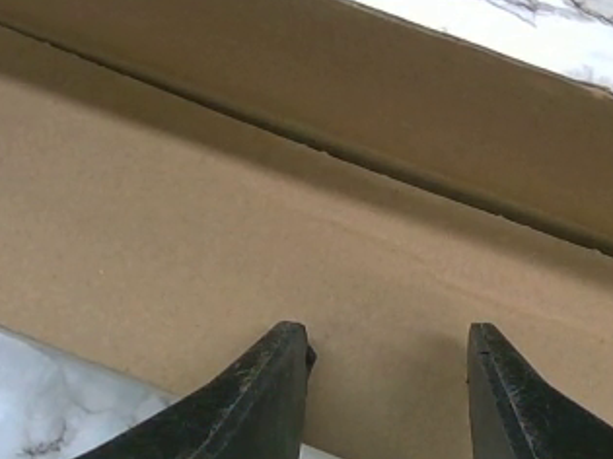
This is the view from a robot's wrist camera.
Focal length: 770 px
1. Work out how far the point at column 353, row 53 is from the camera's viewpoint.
12.3 cm
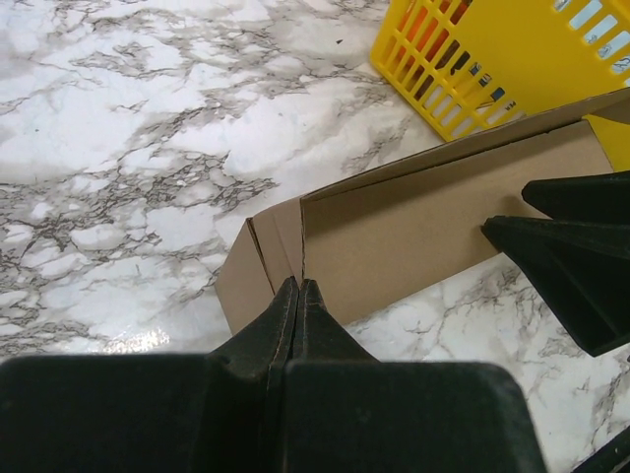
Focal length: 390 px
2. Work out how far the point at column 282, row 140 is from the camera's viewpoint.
40.1 cm
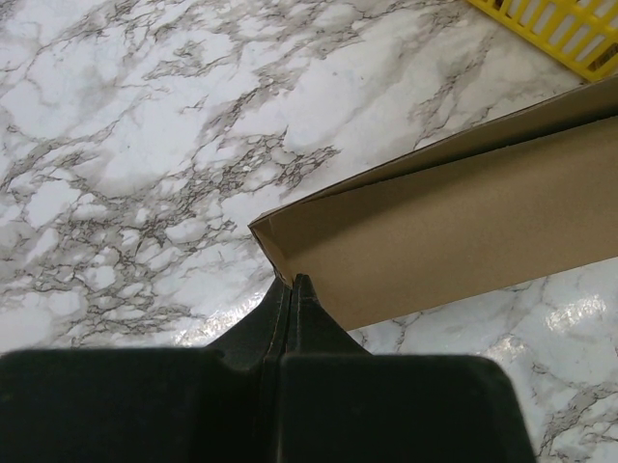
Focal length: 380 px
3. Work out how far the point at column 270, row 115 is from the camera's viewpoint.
37.6 cm
